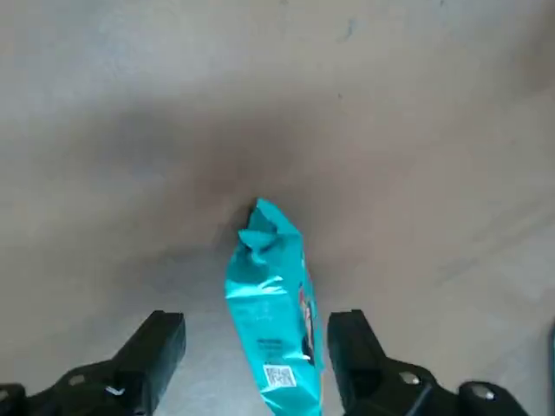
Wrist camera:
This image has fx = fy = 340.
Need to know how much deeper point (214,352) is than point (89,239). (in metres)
Something like 0.041 m.
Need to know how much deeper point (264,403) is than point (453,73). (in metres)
Something like 0.032 m.
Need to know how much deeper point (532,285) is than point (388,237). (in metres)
Something like 0.060 m.
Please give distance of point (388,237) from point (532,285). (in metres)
Somewhere around 0.161 m.
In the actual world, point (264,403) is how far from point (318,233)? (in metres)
0.129 m
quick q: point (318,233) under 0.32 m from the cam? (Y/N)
Y
